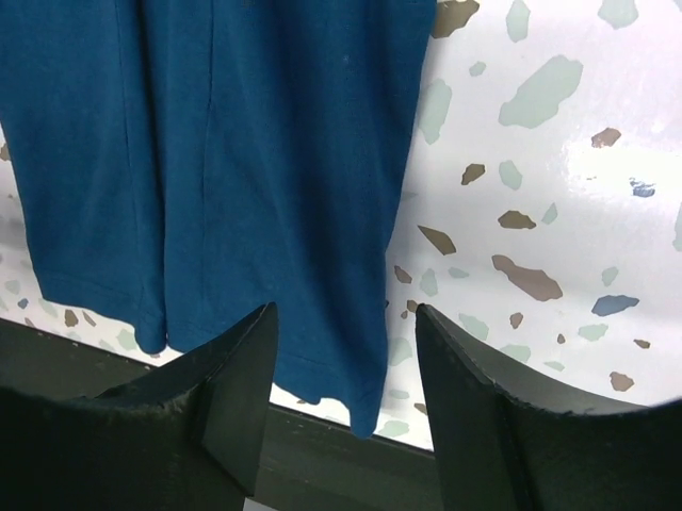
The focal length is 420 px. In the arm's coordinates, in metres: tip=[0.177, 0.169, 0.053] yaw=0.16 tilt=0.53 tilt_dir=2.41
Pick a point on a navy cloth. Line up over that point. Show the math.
Navy cloth: pixel (269, 109)
Where the gripper would land: (377, 264)
Gap right in the picture ≈ -0.045 m
Gap up in the picture ≈ 0.063 m
Picture right, in the arm's axes = (cos(yaw), sin(yaw)) = (cos(0.16), sin(0.16)) = (0.987, 0.159)
Picture up, in the arm's axes = (-sin(yaw), cos(yaw)) = (-0.159, 0.987)
Move = gap right · picture right + gap up · picture up = -0.045 · (0.987, 0.159) + 0.063 · (-0.159, 0.987) = (-0.054, 0.055) m
New position = tip + move = (0.177, 0.169) + (-0.054, 0.055) = (0.123, 0.224) m
Distance to move = √((-0.054)² + 0.055²) = 0.077 m
Lined up already (within 0.02 m)? 0.077 ≥ 0.02, so no
